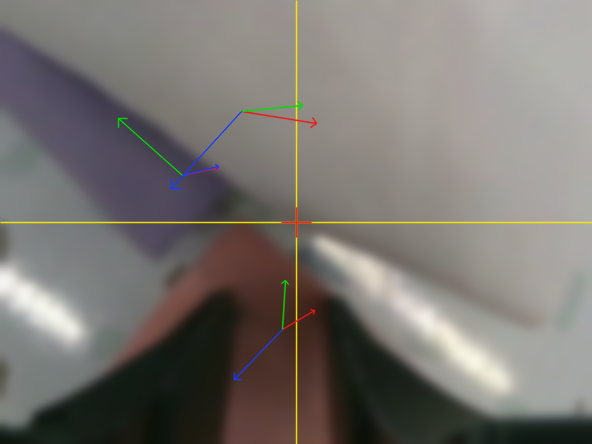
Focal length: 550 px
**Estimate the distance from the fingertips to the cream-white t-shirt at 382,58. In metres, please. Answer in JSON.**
{"answer_m": 0.079}

